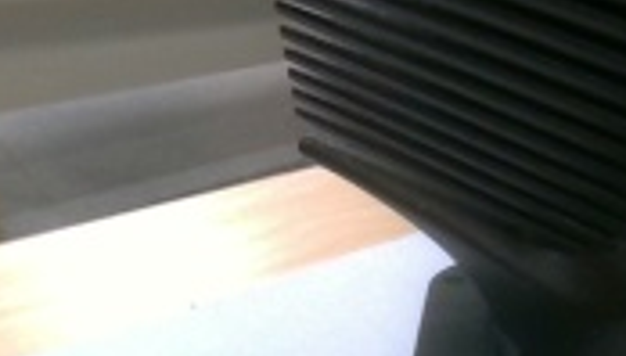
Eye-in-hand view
Which is closer: the black ribbed utensil located at column 595, row 80, the point at column 286, row 113?
=> The black ribbed utensil located at column 595, row 80
Which is closer: the point at column 217, row 318, the point at column 570, row 181?
=> The point at column 570, row 181
Which is closer: the point at column 440, row 127, the point at column 5, row 91?
=> The point at column 440, row 127
Is the point at column 516, row 325 more distant from the camera than 4 centimetres? Answer yes or no.
=> Yes
What is the depth value of the point at column 516, row 102?
=> 7.0 centimetres
